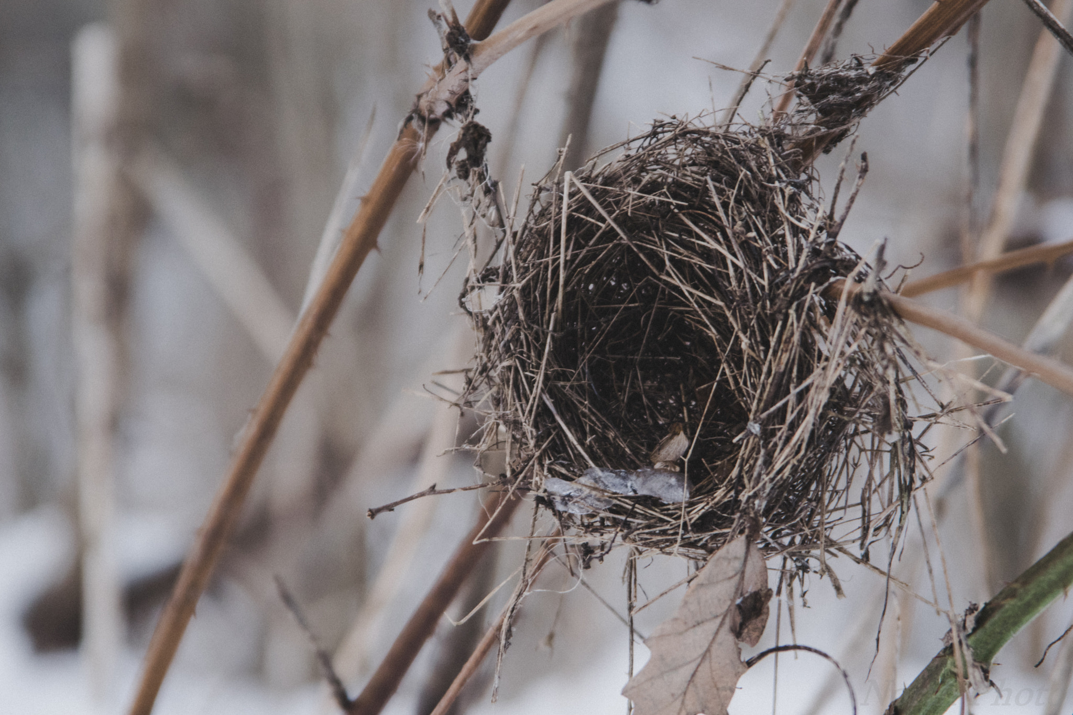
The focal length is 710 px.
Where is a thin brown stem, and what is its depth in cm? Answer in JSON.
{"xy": [420, 495], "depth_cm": 15.4}
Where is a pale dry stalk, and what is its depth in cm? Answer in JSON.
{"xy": [98, 336], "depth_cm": 39.6}
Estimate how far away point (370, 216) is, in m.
0.18
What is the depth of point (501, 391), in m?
0.18
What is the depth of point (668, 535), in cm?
16.6
